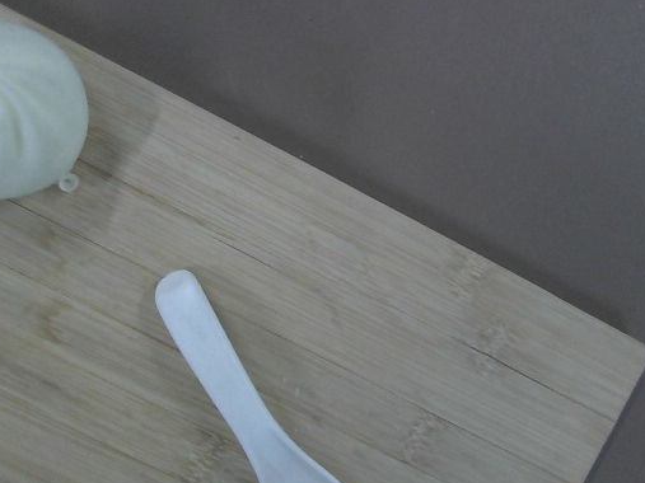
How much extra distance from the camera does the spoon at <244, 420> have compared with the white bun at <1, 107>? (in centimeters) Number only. 3.2
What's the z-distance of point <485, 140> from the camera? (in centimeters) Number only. 24.2
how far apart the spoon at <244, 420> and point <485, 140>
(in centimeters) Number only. 14.5
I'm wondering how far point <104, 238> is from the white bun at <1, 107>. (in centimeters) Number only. 6.0
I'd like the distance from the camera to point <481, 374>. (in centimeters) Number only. 23.5
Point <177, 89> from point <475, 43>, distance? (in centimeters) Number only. 12.2
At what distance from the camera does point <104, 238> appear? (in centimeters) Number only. 22.4
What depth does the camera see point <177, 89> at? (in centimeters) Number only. 23.5
